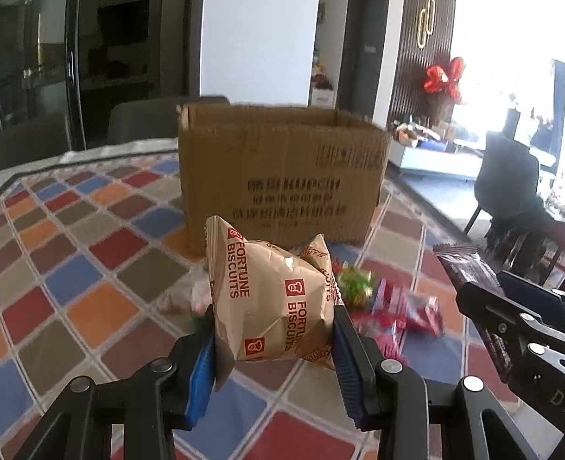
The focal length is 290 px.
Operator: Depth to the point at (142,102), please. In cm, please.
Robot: I'd say 69.1 centimetres.
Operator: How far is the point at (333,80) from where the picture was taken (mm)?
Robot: Roughly 3390 millimetres.
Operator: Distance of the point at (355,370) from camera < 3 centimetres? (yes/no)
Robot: no
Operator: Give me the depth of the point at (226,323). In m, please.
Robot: I'd estimate 0.093 metres.
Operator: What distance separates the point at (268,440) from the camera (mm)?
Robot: Maybe 165 millimetres.
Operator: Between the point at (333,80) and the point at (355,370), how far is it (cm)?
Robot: They're about 394.3 centimetres apart.
